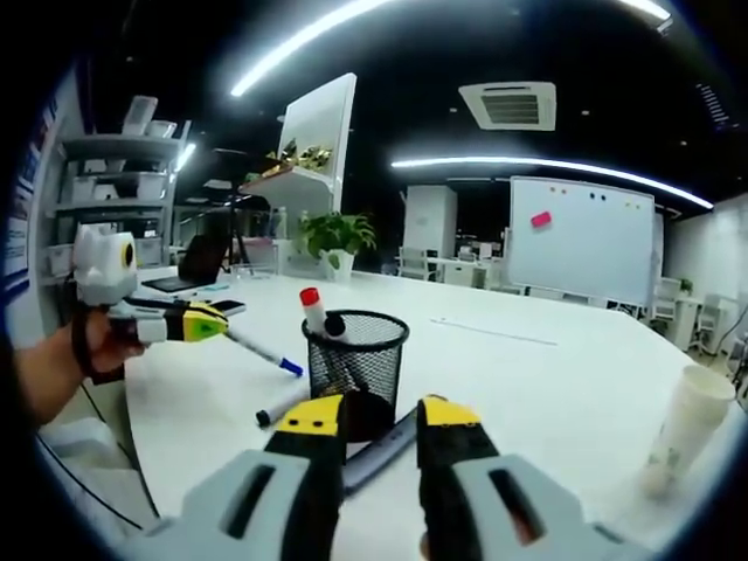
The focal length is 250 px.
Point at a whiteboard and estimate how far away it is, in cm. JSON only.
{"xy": [593, 250], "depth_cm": 91.0}
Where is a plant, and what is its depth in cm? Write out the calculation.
Position in the image: (348, 233)
Opposite edges: (335, 212), (339, 250)
Size in pixels = sqrt((339 - 335)^2 + (250 - 212)^2) = 38 px
True size ≈ 16.1 cm
Distance from the camera = focal length * true size / size in pixels = 250 * 16.1 / 38 = 105.9 cm
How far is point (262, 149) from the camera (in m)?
3.506
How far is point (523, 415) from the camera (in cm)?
20.6
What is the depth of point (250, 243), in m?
1.151
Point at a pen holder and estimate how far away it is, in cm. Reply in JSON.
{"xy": [357, 365], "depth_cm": 16.5}
